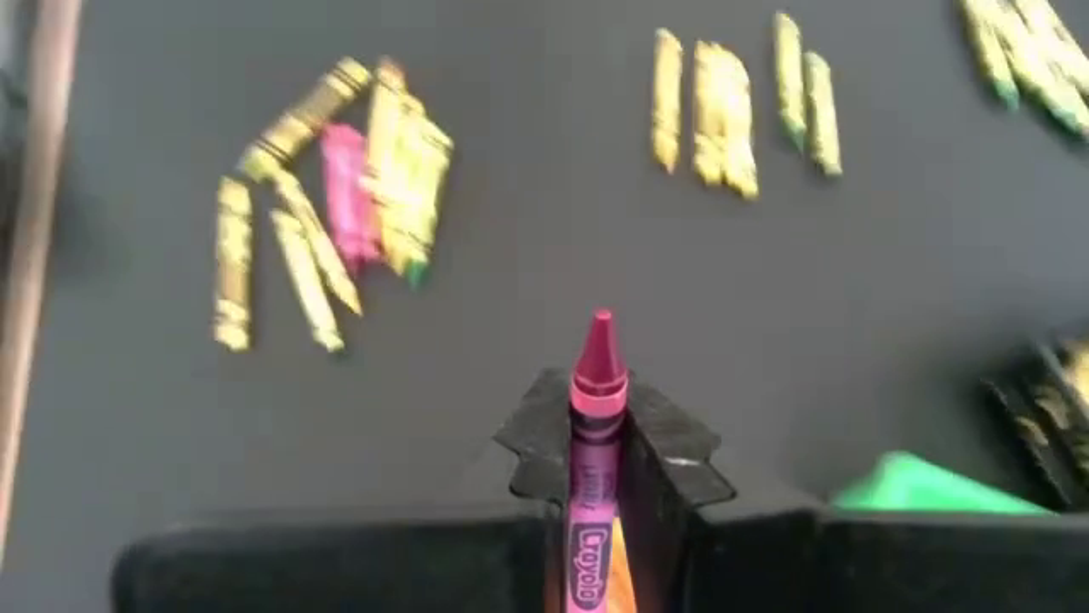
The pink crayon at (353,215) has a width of 2.4cm.
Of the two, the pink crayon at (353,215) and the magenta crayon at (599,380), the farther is the pink crayon.
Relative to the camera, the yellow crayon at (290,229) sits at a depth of 29.7cm.
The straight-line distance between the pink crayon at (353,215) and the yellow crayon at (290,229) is 3.5cm.
